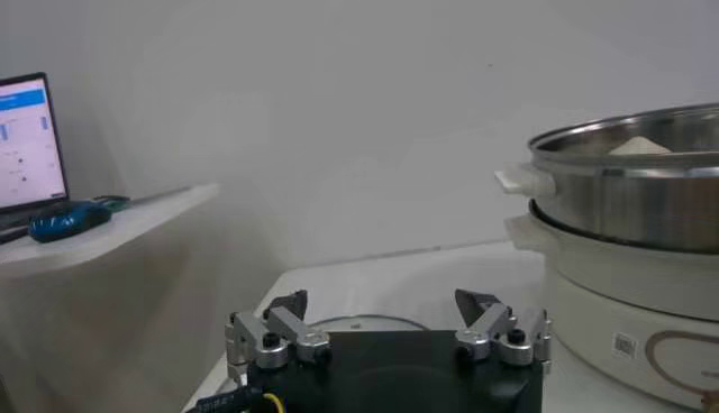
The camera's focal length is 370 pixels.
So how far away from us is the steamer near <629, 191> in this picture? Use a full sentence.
From the viewpoint of this photo, the steamer near <629, 191> is 276 mm away.
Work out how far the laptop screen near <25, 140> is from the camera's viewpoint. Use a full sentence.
The laptop screen near <25, 140> has a depth from the camera of 673 mm.
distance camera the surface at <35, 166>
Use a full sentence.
Relative to the camera, the surface at <35, 166> sits at a depth of 674 mm.
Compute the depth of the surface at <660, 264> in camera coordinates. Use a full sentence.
The surface at <660, 264> has a depth from the camera of 276 mm.
